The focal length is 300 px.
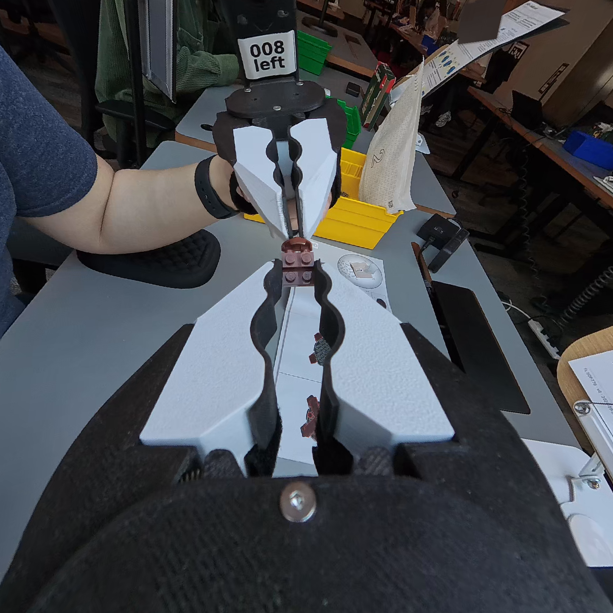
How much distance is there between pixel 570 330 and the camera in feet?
6.527

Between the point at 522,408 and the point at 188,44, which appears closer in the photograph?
the point at 522,408

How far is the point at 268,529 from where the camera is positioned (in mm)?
49

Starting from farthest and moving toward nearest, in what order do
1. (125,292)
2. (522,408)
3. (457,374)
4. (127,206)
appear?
1. (522,408)
2. (125,292)
3. (127,206)
4. (457,374)

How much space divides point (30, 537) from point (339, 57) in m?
1.980

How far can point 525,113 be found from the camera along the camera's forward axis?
1.977 m

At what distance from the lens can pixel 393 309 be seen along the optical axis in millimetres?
528

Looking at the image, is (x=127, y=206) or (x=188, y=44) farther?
(x=188, y=44)

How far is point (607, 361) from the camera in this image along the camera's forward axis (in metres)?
0.315

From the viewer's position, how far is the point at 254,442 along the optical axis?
77 millimetres

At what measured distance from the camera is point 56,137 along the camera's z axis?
10.99 inches

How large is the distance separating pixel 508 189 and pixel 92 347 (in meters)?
3.692

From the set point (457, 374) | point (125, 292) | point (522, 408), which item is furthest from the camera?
point (522, 408)

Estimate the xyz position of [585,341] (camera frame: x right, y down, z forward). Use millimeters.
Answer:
(307, 36, 342)

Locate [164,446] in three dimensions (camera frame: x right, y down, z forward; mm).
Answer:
(-29, 28, 64)

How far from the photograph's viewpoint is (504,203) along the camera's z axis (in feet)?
10.072

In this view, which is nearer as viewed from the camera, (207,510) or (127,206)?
(207,510)

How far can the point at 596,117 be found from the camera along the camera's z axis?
8.107ft

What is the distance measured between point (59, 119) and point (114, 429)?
0.366 m

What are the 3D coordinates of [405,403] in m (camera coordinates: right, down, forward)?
(0.023, 0.022, 0.072)

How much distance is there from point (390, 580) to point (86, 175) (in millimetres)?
409

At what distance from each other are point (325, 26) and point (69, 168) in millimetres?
2330

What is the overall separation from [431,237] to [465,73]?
12.673 feet
